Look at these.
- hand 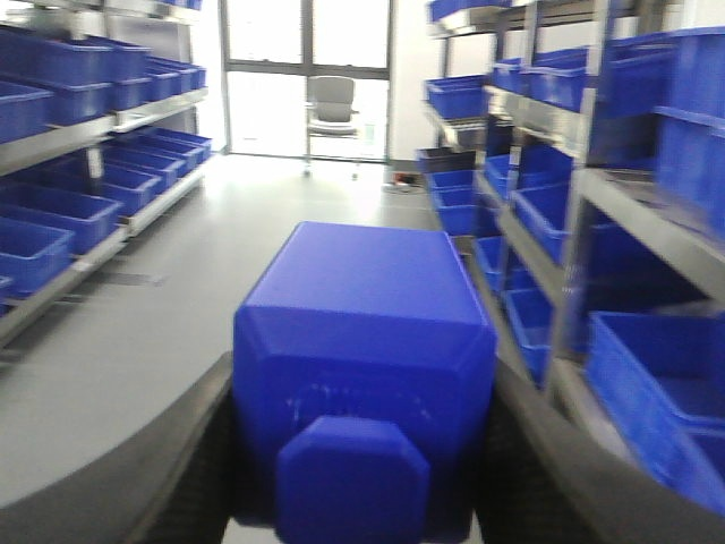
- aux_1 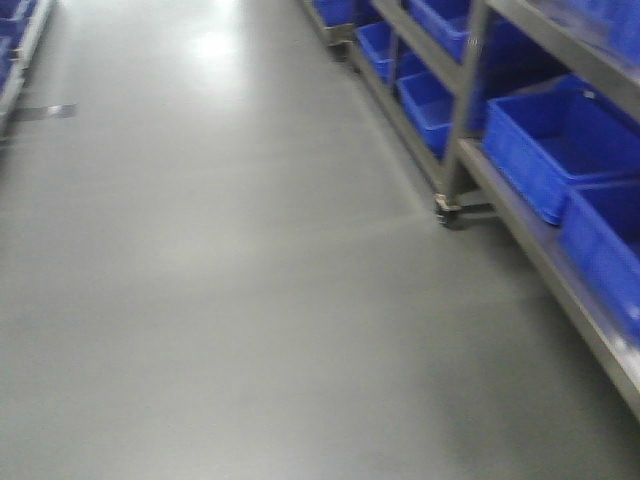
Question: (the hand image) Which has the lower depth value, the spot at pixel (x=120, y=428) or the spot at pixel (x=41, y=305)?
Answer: spot at pixel (x=120, y=428)

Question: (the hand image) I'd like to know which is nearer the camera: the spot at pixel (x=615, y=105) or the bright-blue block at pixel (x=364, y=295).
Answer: bright-blue block at pixel (x=364, y=295)

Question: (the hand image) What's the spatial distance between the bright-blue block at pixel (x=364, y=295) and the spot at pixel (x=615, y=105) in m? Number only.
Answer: 1.36

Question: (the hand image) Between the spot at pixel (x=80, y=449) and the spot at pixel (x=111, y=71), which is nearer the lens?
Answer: spot at pixel (x=80, y=449)

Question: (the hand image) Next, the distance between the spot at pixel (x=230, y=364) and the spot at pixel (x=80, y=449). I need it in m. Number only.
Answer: 1.78

